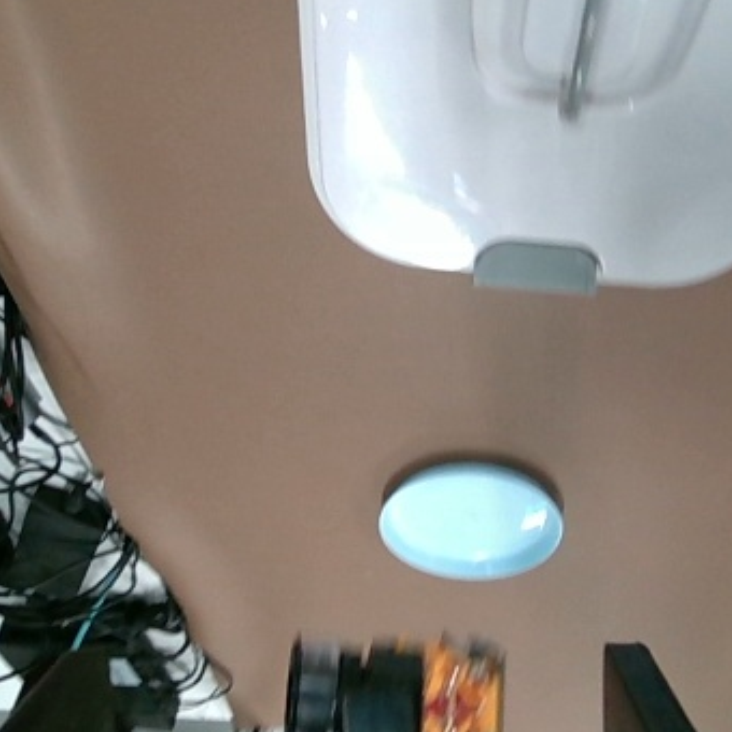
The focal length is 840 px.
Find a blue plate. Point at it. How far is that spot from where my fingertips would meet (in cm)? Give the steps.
Where the fingertips would meet: at (359, 661), depth: about 16.4 cm
Blue plate: at (468, 522), depth: about 85.5 cm
Forward = object depth - fingertip depth = 85.5 - 16.4 = 69.1 cm
Right of the fingertips: about 6.6 cm
Down from the fingertips: about 10.8 cm
Total distance = sqrt(forward^2 + right^2 + down^2) = sqrt(69.1^2 + 6.6^2 + 10.8^2) = 70.2 cm
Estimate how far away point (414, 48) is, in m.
0.361
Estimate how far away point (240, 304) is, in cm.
67.4
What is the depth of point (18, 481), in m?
0.893
